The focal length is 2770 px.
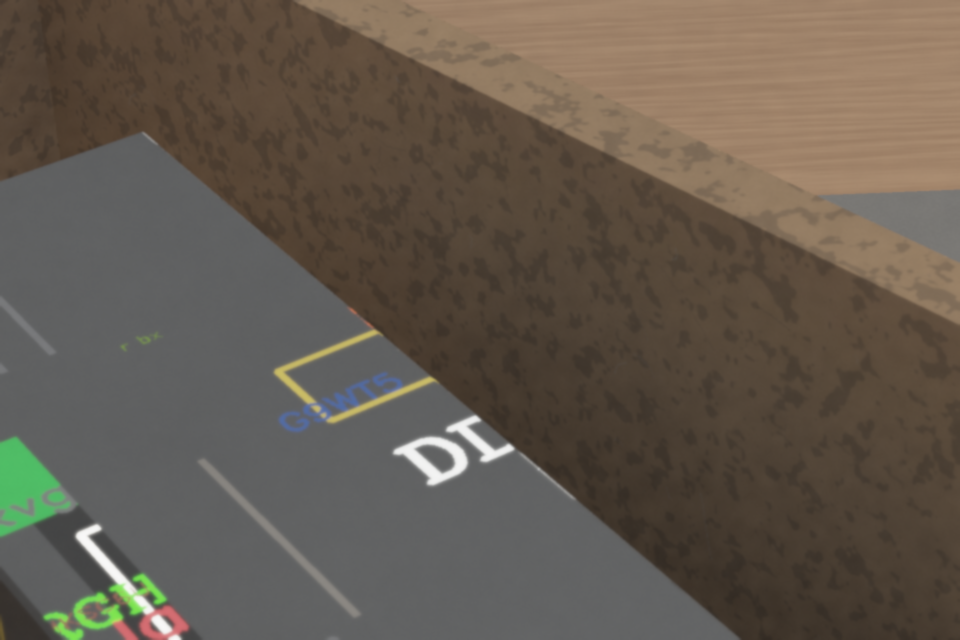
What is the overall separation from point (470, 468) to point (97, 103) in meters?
0.19

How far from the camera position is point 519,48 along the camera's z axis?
2.73 meters

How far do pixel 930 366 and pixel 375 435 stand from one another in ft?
0.26

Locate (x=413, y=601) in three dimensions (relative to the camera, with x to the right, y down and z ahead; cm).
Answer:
(-0.8, 3.4, 33.2)

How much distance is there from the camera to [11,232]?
404 millimetres

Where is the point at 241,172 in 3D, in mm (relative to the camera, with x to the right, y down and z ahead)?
(-42, -26, 489)

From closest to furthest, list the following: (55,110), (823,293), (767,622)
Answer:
(823,293), (767,622), (55,110)

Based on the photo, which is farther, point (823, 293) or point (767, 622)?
point (767, 622)

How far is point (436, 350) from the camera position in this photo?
18.36 inches

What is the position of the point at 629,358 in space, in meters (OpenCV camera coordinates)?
(0.023, 0.006, 0.428)

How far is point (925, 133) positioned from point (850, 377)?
7.269 ft

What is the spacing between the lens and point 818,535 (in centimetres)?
41.1

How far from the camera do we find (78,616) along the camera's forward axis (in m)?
0.33

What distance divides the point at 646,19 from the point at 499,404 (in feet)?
7.68

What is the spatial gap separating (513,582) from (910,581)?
8.8 cm

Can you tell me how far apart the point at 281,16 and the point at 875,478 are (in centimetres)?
13.1

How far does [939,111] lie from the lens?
2.60 metres

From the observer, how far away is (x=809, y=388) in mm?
399

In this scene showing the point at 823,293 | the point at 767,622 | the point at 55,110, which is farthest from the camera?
the point at 55,110

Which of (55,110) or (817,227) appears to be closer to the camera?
(817,227)

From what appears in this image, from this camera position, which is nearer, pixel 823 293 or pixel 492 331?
pixel 823 293

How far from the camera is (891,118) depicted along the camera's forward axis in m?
2.59

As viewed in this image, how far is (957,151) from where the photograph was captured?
2541mm
